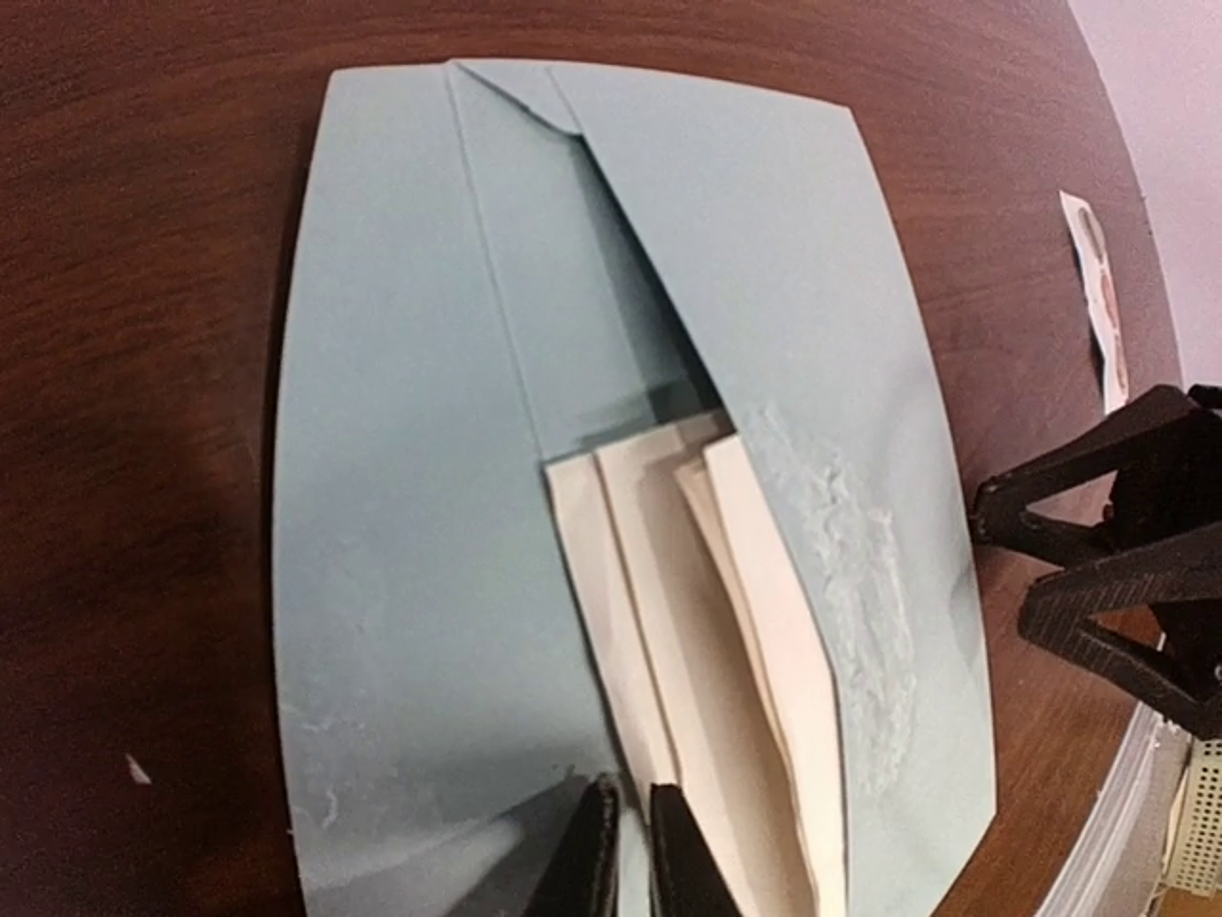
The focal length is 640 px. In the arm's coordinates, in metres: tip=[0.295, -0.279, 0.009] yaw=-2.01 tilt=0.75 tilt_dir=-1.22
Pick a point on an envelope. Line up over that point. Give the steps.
Envelope: pixel (558, 258)
Where the gripper would land: (632, 810)
Offset right in the picture ≈ -0.014 m
Offset up in the picture ≈ 0.085 m
Picture right, in the arm's axes = (cos(yaw), sin(yaw)) = (cos(-2.01), sin(-2.01)) = (-0.425, -0.905)
Picture up, in the arm's axes = (-sin(yaw), cos(yaw)) = (0.905, -0.425)
Move = offset right * picture right + offset up * picture up = -0.014 * (-0.425, -0.905) + 0.085 * (0.905, -0.425) = (0.083, -0.023) m
New position = tip + move = (0.295, -0.279) + (0.083, -0.023) = (0.378, -0.302) m
Distance to move = sqrt(0.083^2 + (-0.023)^2) = 0.086 m
Lined up to begin with (within 0.02 m)? 0.086 >= 0.02, so no
